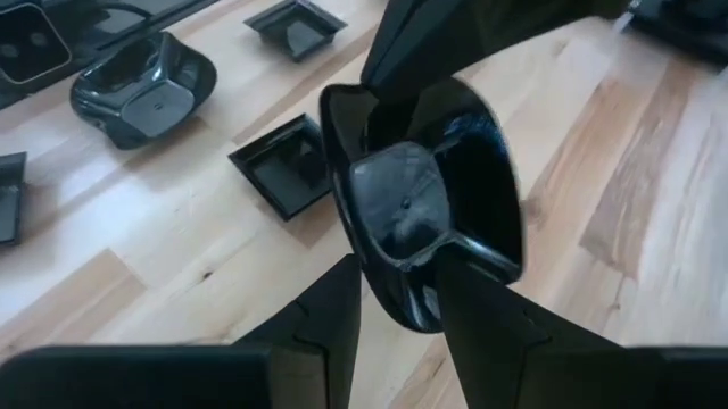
The gripper's remaining advance to be level with the small square plate near (297, 26) is 0.258 m.
To aim the arm at the small square plate near (297, 26), jog it 0.069 m to the left and 0.092 m up.
